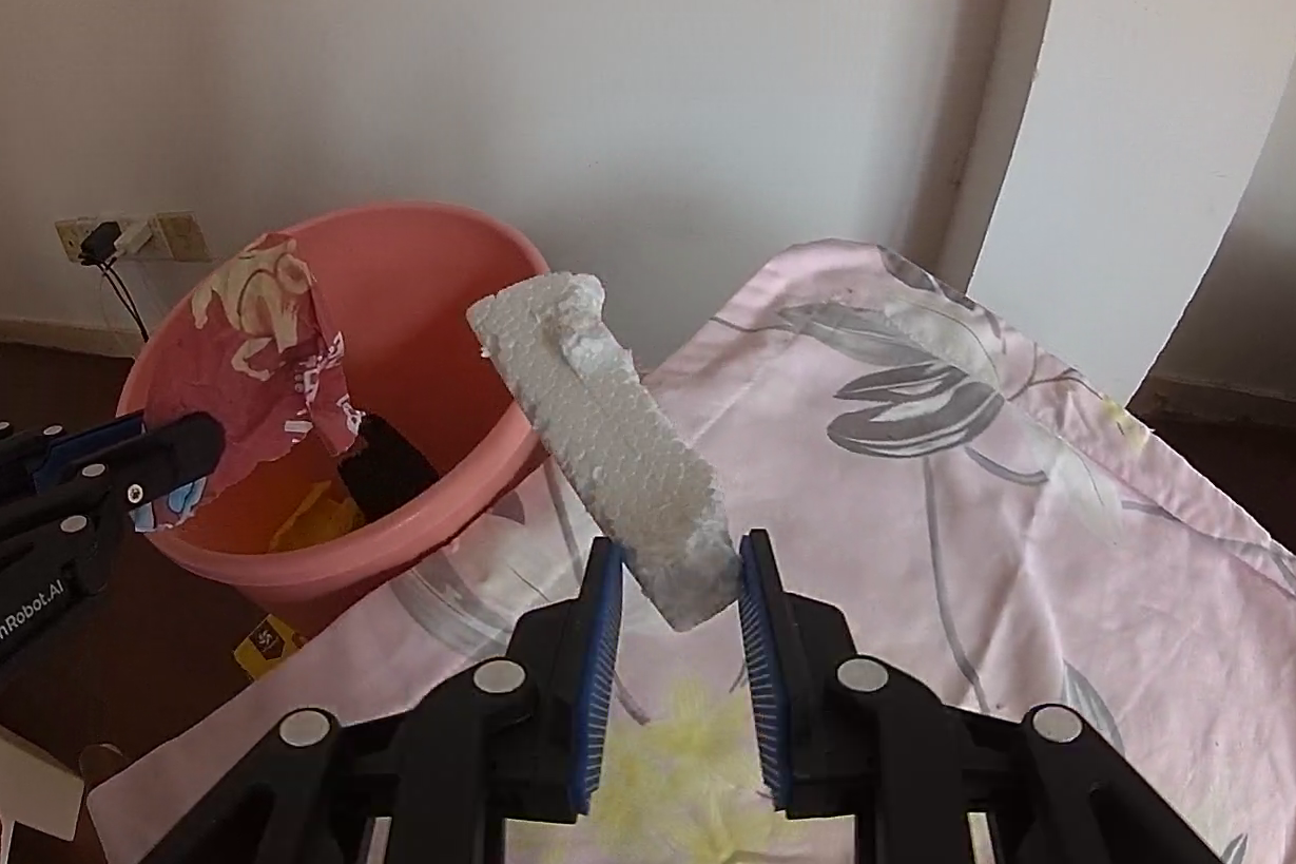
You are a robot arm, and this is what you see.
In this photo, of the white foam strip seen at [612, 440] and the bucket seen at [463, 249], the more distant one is the bucket.
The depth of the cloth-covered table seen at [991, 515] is 24 cm.
